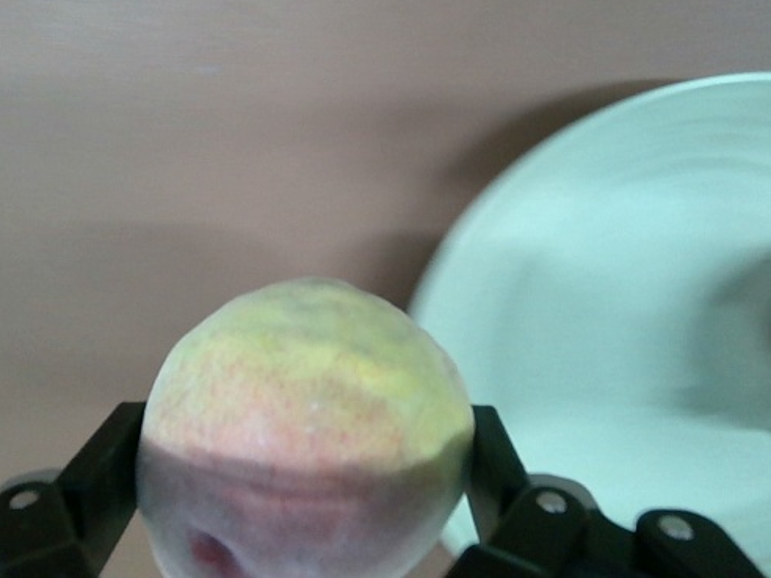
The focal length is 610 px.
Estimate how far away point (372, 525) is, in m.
0.116
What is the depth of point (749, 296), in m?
0.228
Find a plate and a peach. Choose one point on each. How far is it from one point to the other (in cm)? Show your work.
Plate: pixel (607, 295), depth ≈ 23.0 cm
Peach: pixel (307, 425), depth ≈ 11.6 cm
Gap across the image ≈ 10.6 cm
Depth gap = 23.0 − 11.6 = 11.4 cm
Distance = √(gap across the image² + depth gap²) = √(10.6² + 11.4²) = 15.6 cm
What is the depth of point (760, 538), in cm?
24.9
